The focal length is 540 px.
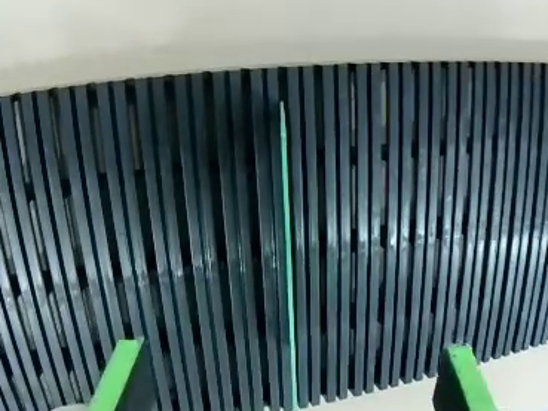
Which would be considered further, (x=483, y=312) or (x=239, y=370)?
(x=483, y=312)

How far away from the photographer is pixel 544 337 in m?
0.307

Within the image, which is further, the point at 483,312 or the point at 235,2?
the point at 483,312

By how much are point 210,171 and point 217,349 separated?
0.089 metres

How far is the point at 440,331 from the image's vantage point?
0.929 ft

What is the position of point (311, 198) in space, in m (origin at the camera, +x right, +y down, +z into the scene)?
(0.017, -0.003, 0.241)

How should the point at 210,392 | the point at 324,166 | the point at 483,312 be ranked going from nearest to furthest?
the point at 324,166 < the point at 210,392 < the point at 483,312

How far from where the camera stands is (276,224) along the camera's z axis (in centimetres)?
24.0

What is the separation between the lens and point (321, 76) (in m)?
0.226

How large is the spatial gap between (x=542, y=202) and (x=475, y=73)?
0.292 feet

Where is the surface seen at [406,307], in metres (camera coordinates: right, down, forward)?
(0.071, 0.055, 0.276)

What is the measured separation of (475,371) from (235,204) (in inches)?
5.45

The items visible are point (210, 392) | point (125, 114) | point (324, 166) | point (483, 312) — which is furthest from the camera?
point (483, 312)

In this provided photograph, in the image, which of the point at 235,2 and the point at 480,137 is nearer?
the point at 235,2

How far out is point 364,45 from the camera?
24.7cm

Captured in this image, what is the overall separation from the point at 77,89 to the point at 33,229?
0.207 ft

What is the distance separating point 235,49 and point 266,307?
122 mm

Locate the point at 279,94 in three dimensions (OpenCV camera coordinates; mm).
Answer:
(2, -47, 222)

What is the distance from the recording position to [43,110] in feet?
0.652

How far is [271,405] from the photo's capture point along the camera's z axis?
0.274m

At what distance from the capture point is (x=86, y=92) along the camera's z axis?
0.202 metres

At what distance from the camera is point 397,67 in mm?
231

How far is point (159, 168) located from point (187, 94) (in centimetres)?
3.4
